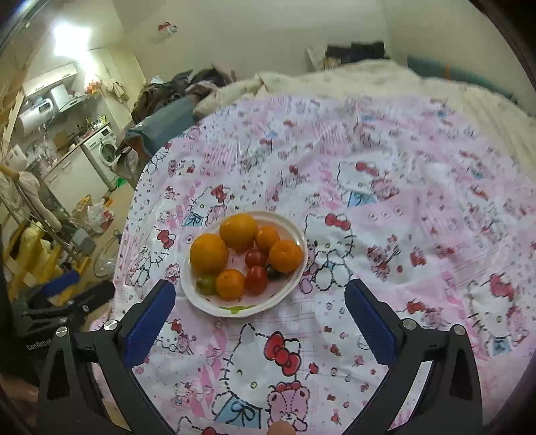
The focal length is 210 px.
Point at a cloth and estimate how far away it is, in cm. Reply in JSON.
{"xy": [432, 216], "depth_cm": 24.2}
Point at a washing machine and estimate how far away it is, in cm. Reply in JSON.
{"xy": [101, 144], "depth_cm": 194.4}
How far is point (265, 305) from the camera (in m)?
0.238
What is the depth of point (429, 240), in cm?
22.8
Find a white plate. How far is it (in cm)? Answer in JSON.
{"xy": [246, 306], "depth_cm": 25.8}
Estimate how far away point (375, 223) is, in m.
0.280
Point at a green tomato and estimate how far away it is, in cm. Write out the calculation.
Pixel: (205, 284)
Edges: (205, 274), (206, 295)
Span in pixels = √((206 - 205)² + (295 - 274)²) = 21 px
Real span ≈ 3.0 cm
Depth = focal length · real span / span in pixels = 210 · 3.0 / 21 = 30.0 cm
